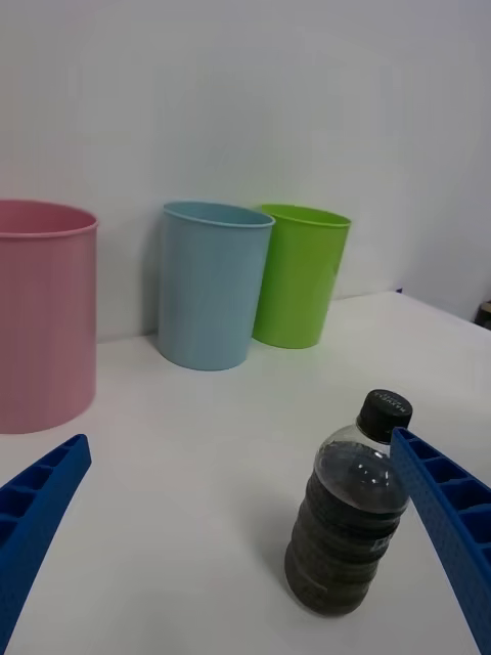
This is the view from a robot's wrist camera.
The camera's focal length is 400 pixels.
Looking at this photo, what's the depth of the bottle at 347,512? 263 mm
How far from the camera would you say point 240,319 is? 588 mm
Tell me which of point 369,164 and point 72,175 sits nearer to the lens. point 72,175
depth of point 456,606 330 mm
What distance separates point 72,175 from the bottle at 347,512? 498 mm
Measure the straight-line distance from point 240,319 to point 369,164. 474 mm
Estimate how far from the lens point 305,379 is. 620 mm
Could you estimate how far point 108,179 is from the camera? 541 mm
